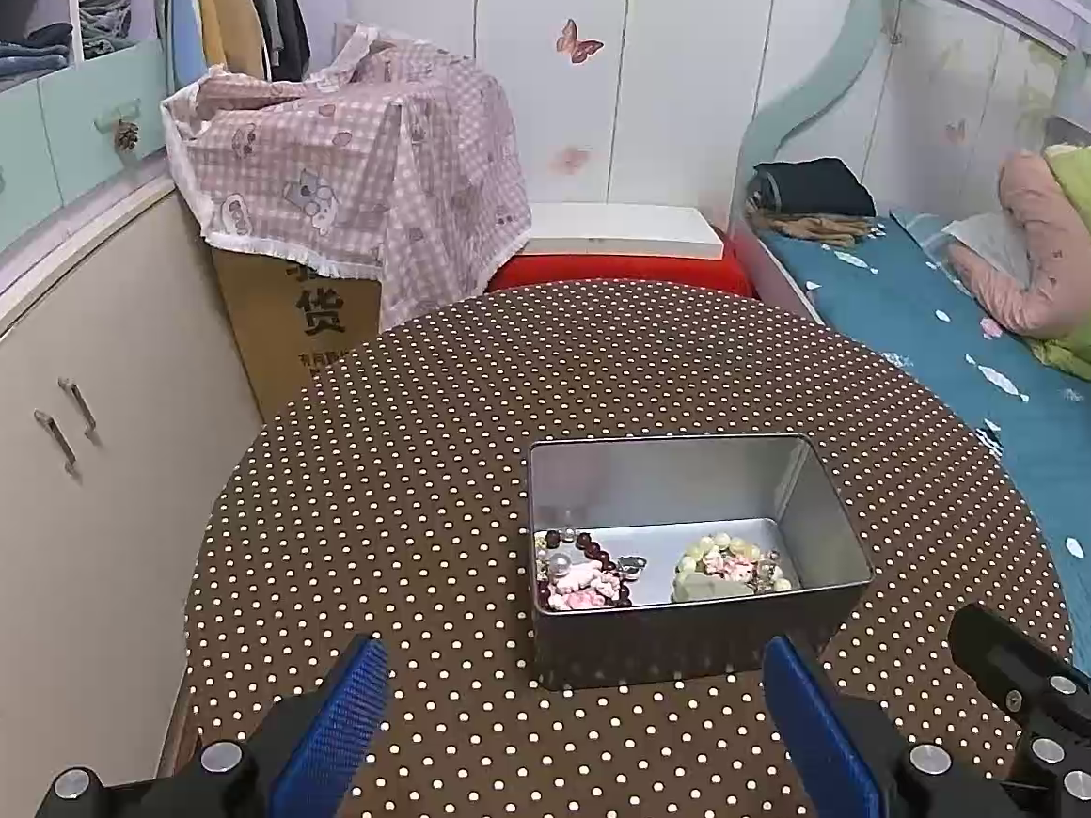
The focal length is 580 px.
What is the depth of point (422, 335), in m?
0.460
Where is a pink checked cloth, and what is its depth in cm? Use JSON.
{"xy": [381, 166], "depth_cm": 78.9}
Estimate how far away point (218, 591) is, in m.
0.281
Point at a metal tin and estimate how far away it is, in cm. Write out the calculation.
Location: (648, 497)
Opposite edges: (694, 437), (704, 675)
Span in pixels = √((704 - 694)² + (675 - 437)²) = 238 px
Real span ≈ 11.4 cm
Distance = focal length · real span / span in pixels = 580 · 11.4 / 238 = 27.8 cm
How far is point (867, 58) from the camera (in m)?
1.183
